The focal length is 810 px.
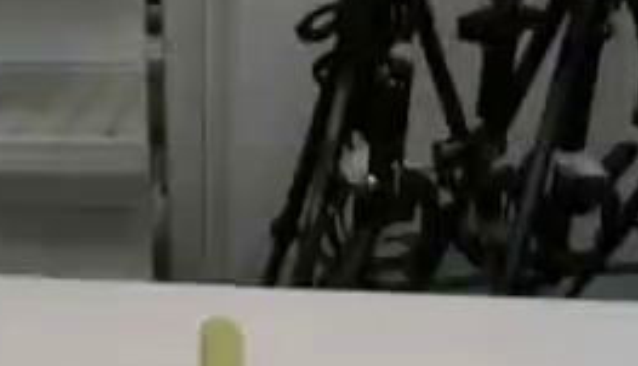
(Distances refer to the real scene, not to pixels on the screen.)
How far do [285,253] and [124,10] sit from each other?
1.485ft

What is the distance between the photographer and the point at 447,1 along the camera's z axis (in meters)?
1.36

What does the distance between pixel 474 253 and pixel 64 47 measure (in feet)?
2.23

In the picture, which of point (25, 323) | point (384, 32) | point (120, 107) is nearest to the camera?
point (25, 323)

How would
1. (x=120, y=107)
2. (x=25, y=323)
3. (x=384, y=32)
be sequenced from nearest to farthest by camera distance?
1. (x=25, y=323)
2. (x=384, y=32)
3. (x=120, y=107)

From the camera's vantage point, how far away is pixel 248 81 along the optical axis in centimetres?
137.9

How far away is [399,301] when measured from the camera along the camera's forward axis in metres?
0.43

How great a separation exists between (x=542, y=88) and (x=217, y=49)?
52.8 centimetres

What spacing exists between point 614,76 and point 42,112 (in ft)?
2.65

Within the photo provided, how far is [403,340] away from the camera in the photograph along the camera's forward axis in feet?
1.28

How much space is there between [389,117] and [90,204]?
57.5 cm

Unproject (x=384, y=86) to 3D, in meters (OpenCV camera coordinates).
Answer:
(0.067, -0.102, 0.891)

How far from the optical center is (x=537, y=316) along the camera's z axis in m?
0.42

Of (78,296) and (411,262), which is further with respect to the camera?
(411,262)

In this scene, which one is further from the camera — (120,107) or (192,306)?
(120,107)

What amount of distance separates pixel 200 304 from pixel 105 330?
0.178 feet

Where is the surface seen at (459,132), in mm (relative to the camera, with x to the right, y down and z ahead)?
(176, -63, 1075)

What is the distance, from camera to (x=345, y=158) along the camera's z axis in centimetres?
100.1

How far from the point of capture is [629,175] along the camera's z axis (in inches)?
51.14

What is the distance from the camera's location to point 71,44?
1217mm

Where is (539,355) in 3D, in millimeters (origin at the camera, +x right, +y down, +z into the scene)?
(101, 80, 384)

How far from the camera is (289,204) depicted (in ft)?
4.17
